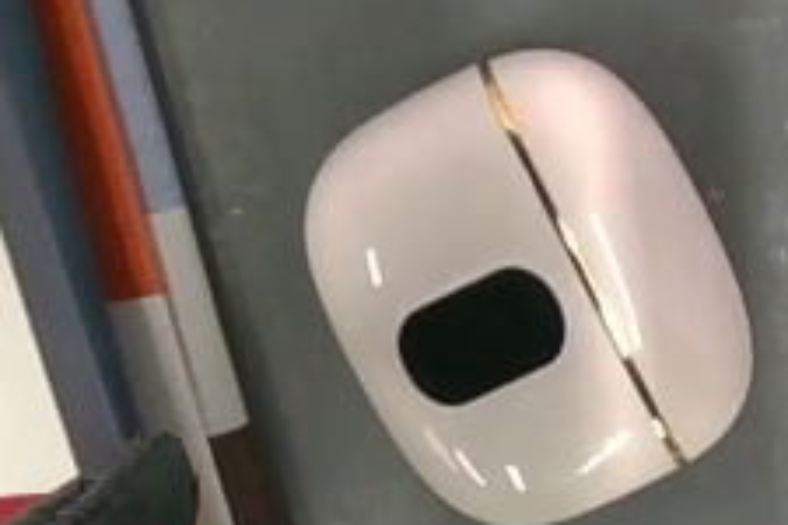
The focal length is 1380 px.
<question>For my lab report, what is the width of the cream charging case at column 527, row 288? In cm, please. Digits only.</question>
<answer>4.4</answer>
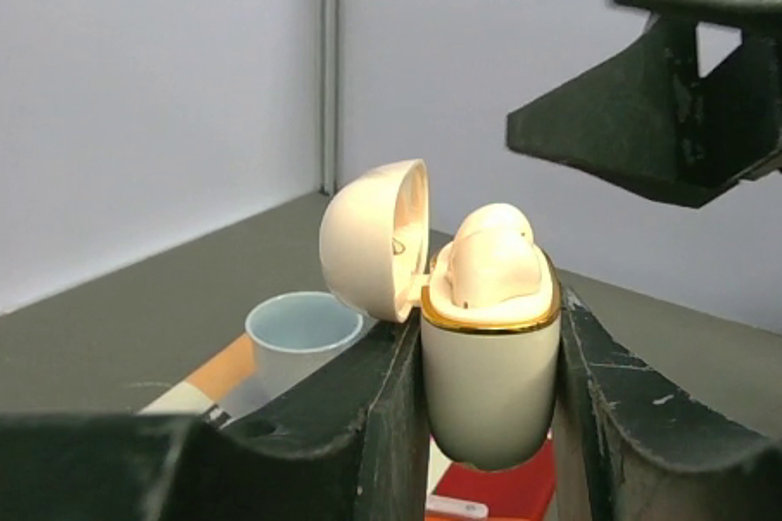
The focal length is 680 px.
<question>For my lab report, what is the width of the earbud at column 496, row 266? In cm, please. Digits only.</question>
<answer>1.4</answer>
